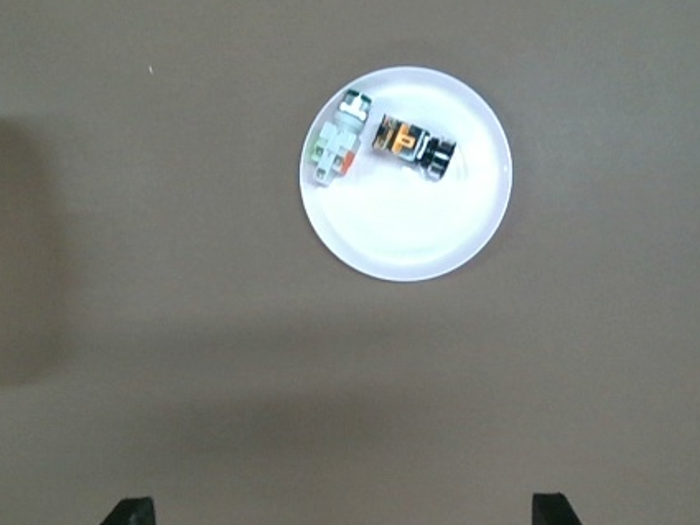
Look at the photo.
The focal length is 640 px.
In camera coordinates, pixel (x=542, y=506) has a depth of 14.5 centimeters.
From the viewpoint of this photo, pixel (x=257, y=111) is 58.1 centimeters away.
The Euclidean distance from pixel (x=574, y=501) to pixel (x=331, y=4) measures 49.8 centimeters.
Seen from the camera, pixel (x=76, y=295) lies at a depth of 61.5 centimeters.
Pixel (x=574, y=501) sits 56.6 centimeters from the camera.
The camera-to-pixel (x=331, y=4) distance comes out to 56.7 centimeters.
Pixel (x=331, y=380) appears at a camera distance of 58.9 centimeters.
